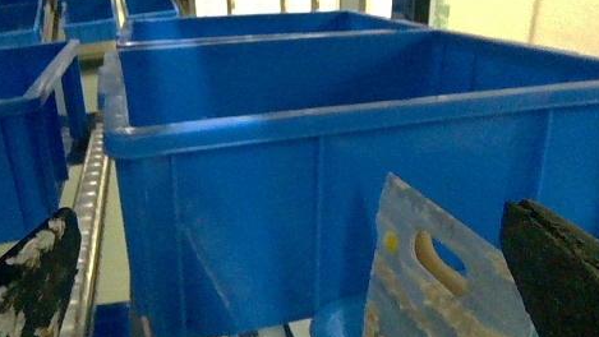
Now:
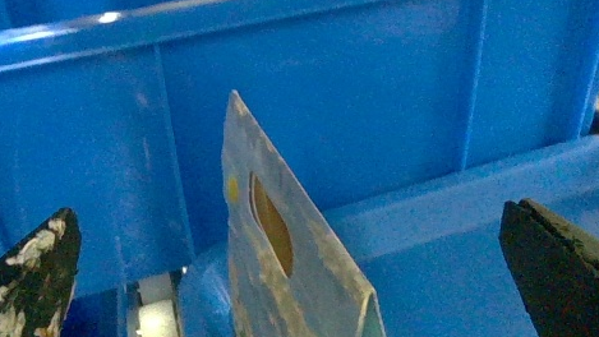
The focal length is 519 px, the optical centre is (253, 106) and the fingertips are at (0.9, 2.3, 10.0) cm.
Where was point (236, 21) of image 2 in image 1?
[377, 124]
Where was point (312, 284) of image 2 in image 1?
[489, 294]
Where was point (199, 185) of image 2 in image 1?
[329, 250]
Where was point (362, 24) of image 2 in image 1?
[459, 134]
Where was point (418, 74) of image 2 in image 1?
[496, 175]
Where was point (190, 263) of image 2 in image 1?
[315, 313]
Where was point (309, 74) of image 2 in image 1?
[418, 169]
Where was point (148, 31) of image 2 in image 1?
[320, 126]
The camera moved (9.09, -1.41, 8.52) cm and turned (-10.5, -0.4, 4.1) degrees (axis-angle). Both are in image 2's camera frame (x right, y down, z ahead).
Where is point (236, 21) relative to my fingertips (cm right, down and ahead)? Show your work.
Same point in image 1: (377, 124)
Lens distortion: small
Without the rotation = (377, 124) rotated by (10.5, 0.4, -4.1) degrees = (380, 19)
Parallax in x = 380 - 236 = 144 px
Pixels from centre = 380 - 253 = 127 px
Depth = (focal length * move right - pixels from centre * move ahead) / parallax = (519 * 9.09 - 127 * 8.52) / 144 = (4717.71 - 1082.04) / 144 = 3635.67 / 144 = 25.2 cm
Right of the camera = (x - centre x) * depth / focal length = (236 - 253) * 25.2 / 519 = -0.8 cm
Down from the camera = (y - centre y) * depth / focal length = (21 - 106) * 25.2 / 519 = -4.1 cm
Offset = (right, down, depth) - fingertips = (-0.8, -4.1, 25.2) - (0.9, 2.3, 10.0) = (-1.7, -6.4, 15.2) cm
Would the fingertips close on that exact spot? no
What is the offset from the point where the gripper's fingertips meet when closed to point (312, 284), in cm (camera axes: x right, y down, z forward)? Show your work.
Same point in image 1: (489, 294)
Lens distortion: small
Without the rotation = (489, 294) rotated by (10.5, 0.4, -4.1) degrees = (492, 176)
Parallax in x = 492 - 312 = 180 px
Pixels from centre = 492 - 253 = 239 px
Depth = (focal length * move right - pixels from centre * move ahead) / parallax = (519 * 9.09 - 239 * 8.52) / 180 = (4717.71 - 2036.28) / 180 = 2681.43 / 180 = 14.9 cm
Right of the camera = (x - centre x) * depth / focal length = (312 - 253) * 14.9 / 519 = 1.7 cm
Down from the camera = (y - centre y) * depth / focal length = (284 - 106) * 14.9 / 519 = 5.1 cm
Offset = (right, down, depth) - fingertips = (1.7, 5.1, 14.9) - (0.9, 2.3, 10.0) = (0.8, 2.8, 4.9) cm
Would the fingertips close on that exact spot? no
